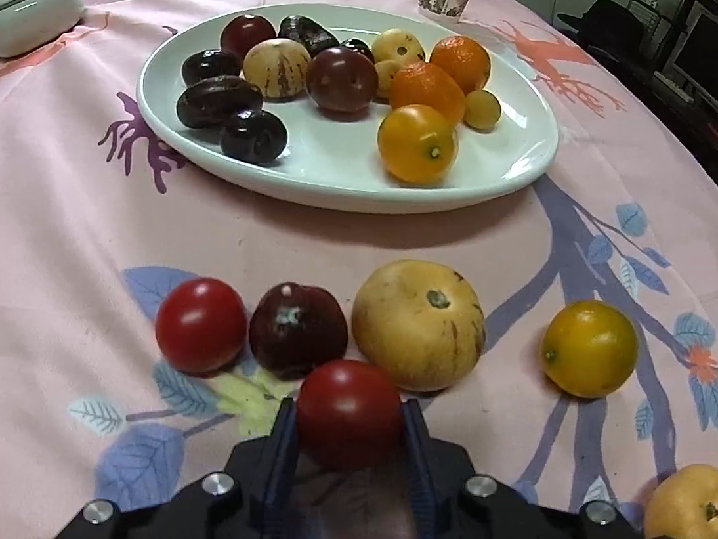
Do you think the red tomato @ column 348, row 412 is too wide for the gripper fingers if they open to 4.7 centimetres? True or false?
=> false
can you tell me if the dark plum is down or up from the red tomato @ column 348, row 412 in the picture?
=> up
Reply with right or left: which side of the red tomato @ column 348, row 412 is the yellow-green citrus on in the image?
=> right
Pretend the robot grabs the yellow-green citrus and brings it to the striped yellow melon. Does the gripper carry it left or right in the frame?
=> left
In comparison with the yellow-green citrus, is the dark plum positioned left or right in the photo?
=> left
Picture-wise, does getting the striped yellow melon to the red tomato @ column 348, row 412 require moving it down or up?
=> down
